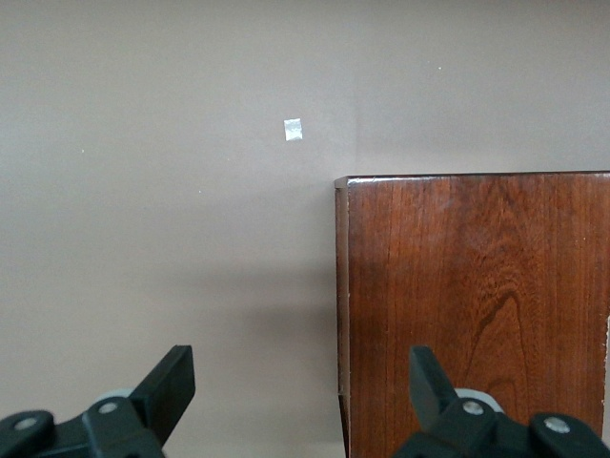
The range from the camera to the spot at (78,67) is 52.4 cm.
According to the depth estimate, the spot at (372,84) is 53.0 cm from the camera.
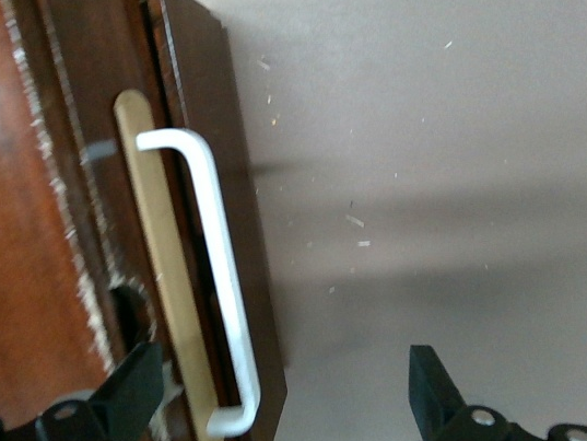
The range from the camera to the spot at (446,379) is 12.5 cm.
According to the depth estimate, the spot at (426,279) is 35.4 cm from the camera.
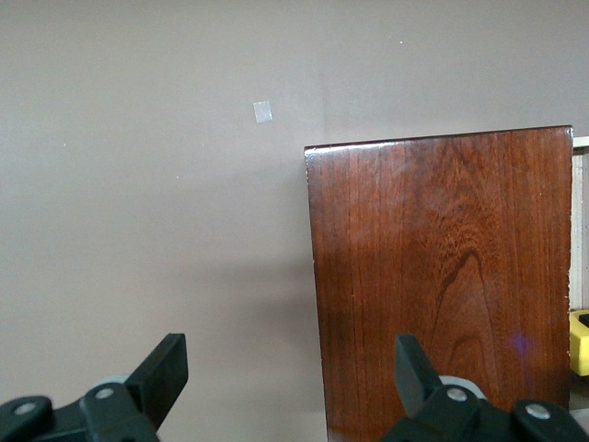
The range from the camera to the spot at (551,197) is 34.3 cm.
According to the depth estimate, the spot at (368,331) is 36.8 cm from the camera.
